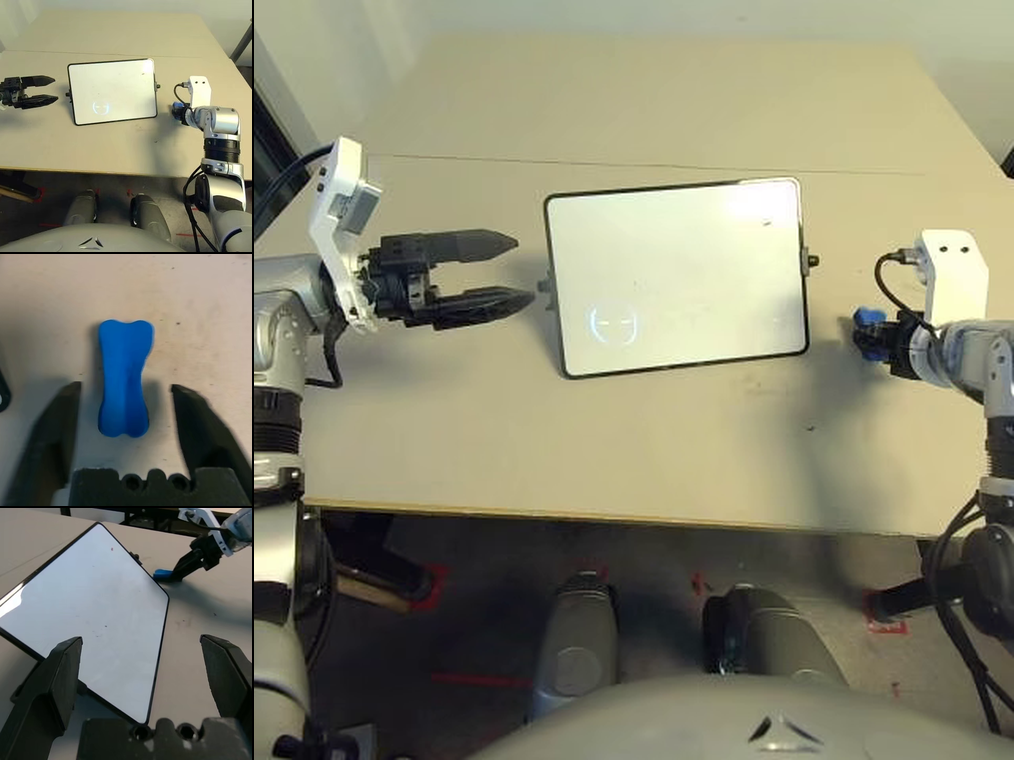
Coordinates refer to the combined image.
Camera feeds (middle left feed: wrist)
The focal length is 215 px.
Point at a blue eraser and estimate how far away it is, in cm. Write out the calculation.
Pixel: (123, 377)
Endpoints: (122, 434), (126, 322)
Size in the image = √((126 - 122)² + (434 - 322)²) = 112 px
Physical size ≈ 6.7 cm
Depth = focal length · physical size / size in the image = 215 · 6.7 / 112 = 12.9 cm
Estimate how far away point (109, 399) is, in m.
0.129
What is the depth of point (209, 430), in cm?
8.1
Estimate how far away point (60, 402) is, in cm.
9.3
